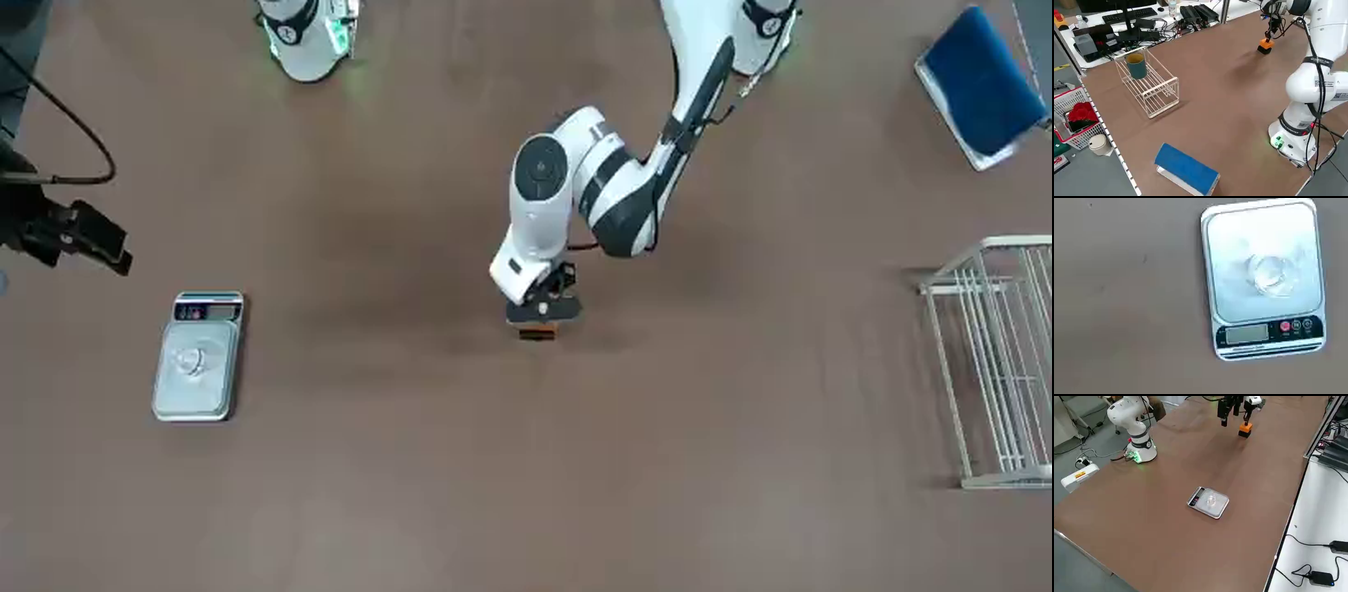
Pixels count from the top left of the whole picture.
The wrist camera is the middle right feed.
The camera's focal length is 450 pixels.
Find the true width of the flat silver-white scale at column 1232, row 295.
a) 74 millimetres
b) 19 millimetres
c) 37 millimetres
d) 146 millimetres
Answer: d
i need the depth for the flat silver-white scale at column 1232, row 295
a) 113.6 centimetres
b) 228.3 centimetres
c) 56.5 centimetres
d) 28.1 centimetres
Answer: c
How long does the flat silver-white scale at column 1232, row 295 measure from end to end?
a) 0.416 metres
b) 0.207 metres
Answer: b
